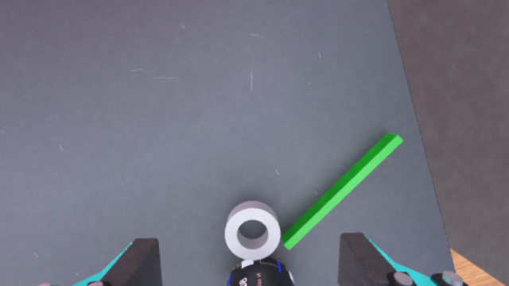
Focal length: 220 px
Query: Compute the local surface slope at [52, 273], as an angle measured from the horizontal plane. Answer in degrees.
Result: 0
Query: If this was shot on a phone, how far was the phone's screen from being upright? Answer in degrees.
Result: 83
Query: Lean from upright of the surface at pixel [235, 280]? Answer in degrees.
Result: 0
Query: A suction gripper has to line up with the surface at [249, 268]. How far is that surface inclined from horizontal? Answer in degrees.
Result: 90
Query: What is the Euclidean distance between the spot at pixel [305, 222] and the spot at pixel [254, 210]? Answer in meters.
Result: 0.054
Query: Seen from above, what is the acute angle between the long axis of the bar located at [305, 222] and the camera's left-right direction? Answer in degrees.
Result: 46
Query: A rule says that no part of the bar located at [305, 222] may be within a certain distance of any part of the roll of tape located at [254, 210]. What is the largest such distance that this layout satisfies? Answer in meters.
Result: 0.006
